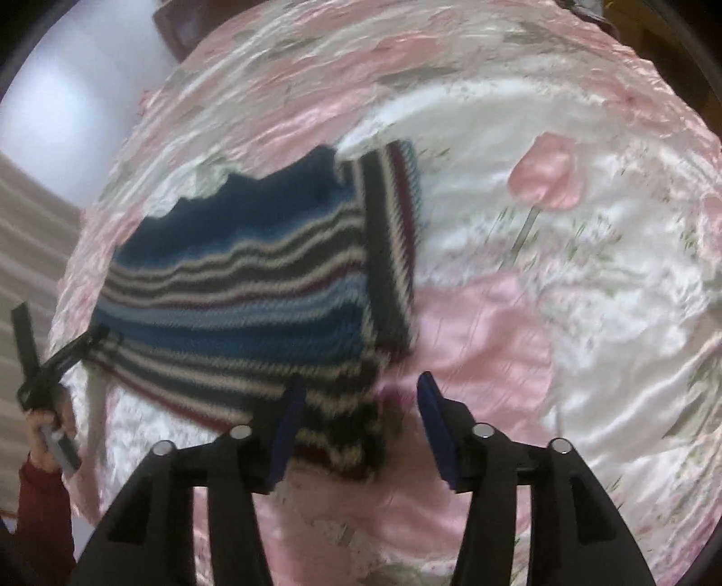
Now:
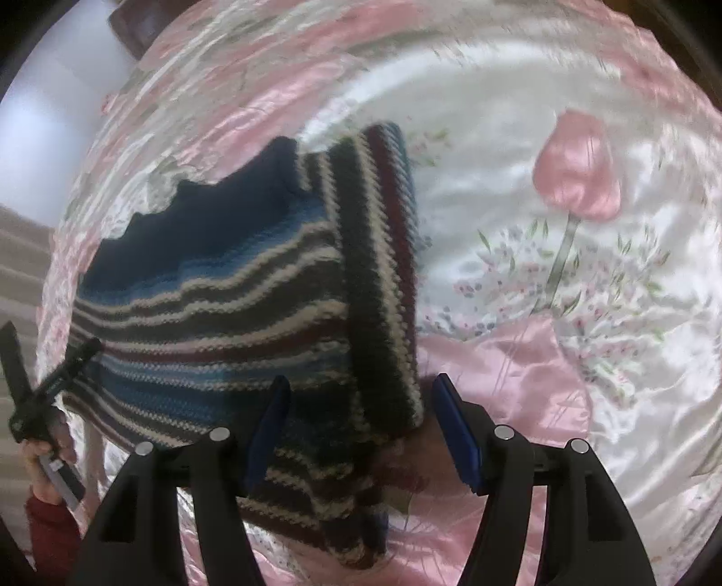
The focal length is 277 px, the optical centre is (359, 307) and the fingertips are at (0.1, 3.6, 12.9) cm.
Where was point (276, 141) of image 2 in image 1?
[318, 149]
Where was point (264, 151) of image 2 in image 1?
[307, 156]
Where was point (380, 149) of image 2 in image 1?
[398, 161]
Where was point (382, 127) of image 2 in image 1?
[401, 145]
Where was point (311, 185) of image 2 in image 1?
[345, 182]
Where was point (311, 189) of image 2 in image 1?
[345, 184]
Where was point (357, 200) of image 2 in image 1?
[379, 194]
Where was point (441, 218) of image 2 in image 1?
[437, 208]
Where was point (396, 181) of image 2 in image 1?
[407, 183]
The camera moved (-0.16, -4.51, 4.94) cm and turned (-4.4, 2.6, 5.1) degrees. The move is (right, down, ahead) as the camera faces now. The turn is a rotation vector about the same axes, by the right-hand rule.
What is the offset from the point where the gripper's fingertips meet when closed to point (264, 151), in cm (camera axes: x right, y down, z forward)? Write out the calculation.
Same point in image 1: (307, 156)
Lens distortion: large, but it mostly cancels out here
With the camera's turn undone = (307, 156) rotated by (4.4, -2.6, -5.1) degrees = (276, 131)
Disparity in y = 131 - 151 = -20 px
Pixels from centre = 131 - 307 = -176 px
Depth = (focal length * move down - pixels from centre * move ahead) / disparity = (277 * (-4.51) - (-176) * 4.94) / (-20) = (-1249.27 - (-869.44)) / (-20) = -379.83 / (-20) = 19.0 cm
Right of the camera: about -7.8 cm
Down from the camera: about -12.7 cm
Offset = (right, down, depth) - fingertips = (-7.8, -12.7, 19.0) - (0.1, 3.6, 12.9) = (-7.9, -16.3, 6.1) cm
Is that point where the fingertips would close? no
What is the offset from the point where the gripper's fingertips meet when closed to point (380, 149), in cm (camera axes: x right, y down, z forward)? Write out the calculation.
Same point in image 1: (398, 161)
Lens distortion: too large to triangulate
Depth by eye: about 13.9 cm
Right of the camera: about 1.2 cm
Down from the camera: about -9.0 cm
Offset = (right, down, depth) - fingertips = (1.2, -9.0, 13.9) - (0.1, 3.6, 12.9) = (1.1, -12.6, 1.0) cm
Is that point where the fingertips would close? no
